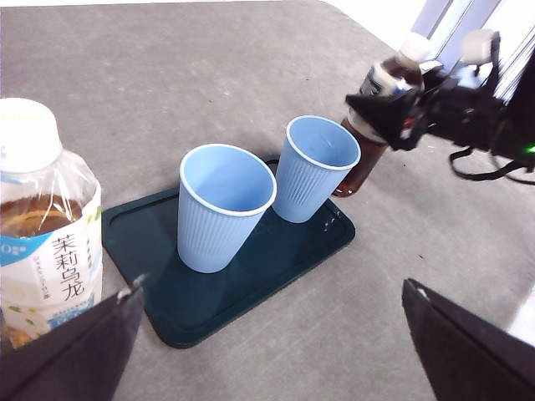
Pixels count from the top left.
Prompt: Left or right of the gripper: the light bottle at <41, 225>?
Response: left

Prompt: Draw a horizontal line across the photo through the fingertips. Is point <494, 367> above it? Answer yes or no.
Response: no

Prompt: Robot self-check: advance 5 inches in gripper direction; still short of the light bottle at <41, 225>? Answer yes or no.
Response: no

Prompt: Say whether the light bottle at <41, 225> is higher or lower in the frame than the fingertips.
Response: higher

